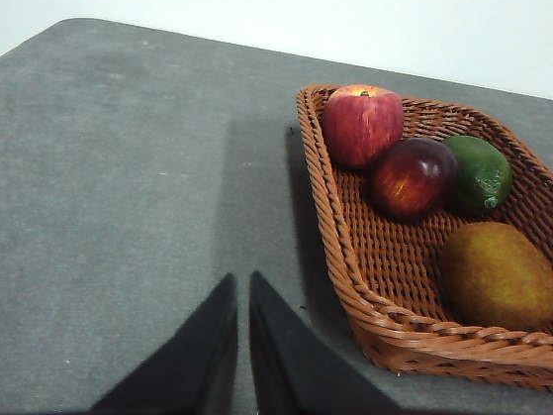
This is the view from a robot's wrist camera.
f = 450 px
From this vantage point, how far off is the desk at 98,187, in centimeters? The depth is 34.1 cm.
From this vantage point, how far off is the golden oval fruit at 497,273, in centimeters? The depth is 24.5 cm.
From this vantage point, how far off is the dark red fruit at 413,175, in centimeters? The depth is 32.1 cm.
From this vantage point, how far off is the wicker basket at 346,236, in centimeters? The depth is 23.6 cm.
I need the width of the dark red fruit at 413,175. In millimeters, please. The dark red fruit at 413,175: about 69 mm.
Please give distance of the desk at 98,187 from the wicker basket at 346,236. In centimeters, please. The distance is about 19.6 cm.
